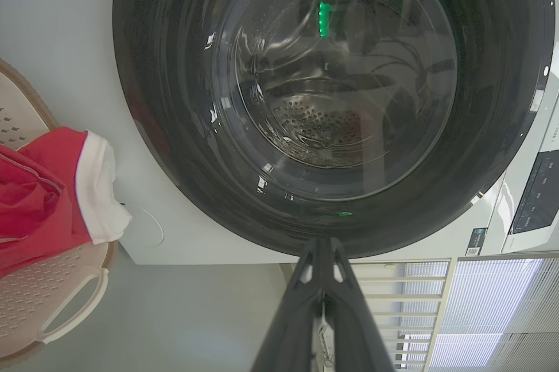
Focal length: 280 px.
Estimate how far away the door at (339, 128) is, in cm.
31.7
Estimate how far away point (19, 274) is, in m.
0.325
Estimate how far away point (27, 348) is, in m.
0.252
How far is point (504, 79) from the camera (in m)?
0.278
